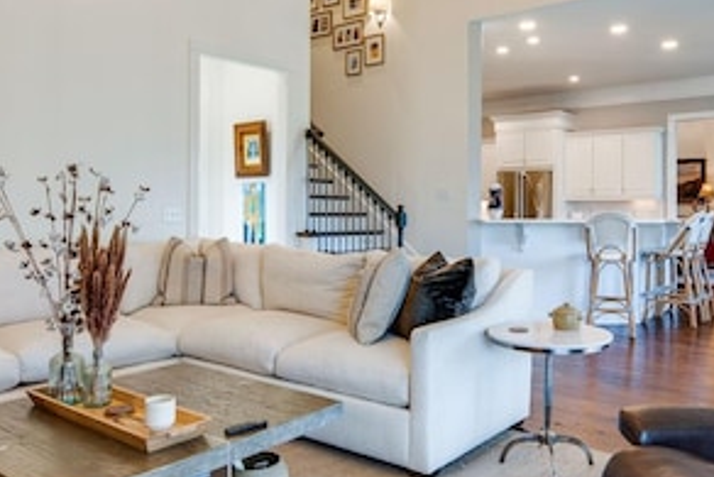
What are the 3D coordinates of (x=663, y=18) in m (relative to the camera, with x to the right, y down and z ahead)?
(2.82, -2.02, 5.83)

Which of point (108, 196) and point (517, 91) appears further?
point (517, 91)

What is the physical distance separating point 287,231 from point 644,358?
3.30 meters

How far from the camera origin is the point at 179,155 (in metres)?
5.48

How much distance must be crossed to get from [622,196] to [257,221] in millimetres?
5053

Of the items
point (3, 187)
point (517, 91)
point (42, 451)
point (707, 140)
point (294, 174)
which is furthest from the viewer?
point (707, 140)

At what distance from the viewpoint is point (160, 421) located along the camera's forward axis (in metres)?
2.13

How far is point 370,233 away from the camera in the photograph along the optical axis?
682cm

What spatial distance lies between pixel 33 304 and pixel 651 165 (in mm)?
7814

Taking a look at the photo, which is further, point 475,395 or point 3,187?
point 3,187

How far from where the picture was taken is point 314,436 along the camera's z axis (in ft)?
10.9

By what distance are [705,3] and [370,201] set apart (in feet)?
11.6

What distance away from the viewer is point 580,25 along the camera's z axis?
20.1 feet

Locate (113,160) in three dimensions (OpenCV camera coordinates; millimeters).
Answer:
(-1742, -584, 5097)

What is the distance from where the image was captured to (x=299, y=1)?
6269mm

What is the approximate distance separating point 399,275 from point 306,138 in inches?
131

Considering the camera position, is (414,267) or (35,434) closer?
(35,434)

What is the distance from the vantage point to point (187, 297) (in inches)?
181

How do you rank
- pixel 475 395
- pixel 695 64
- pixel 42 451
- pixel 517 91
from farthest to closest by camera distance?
pixel 517 91
pixel 695 64
pixel 475 395
pixel 42 451

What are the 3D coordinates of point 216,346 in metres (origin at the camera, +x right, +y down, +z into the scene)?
(-0.74, 0.57, 3.77)

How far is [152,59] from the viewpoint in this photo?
5293 millimetres

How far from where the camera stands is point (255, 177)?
6.96 meters

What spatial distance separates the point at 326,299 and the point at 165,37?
8.91 ft
